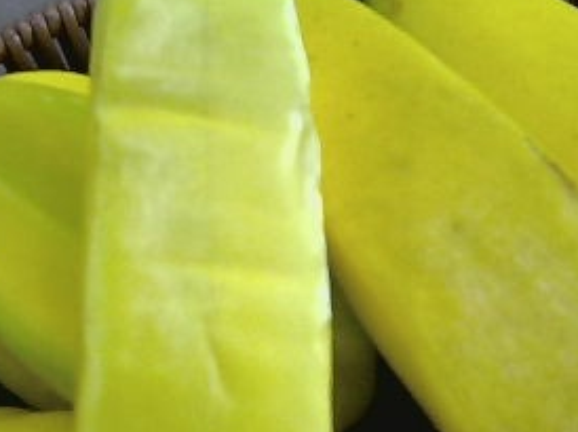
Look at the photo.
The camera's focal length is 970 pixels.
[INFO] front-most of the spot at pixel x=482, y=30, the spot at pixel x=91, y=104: the spot at pixel x=91, y=104
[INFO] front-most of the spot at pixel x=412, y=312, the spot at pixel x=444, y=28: the spot at pixel x=412, y=312
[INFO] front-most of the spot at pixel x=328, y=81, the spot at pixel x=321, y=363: the spot at pixel x=321, y=363
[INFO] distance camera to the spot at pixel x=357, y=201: 6.0 inches
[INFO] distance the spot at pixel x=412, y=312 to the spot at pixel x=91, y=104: 2.2 inches
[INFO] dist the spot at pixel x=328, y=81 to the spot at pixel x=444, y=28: 1.6 inches
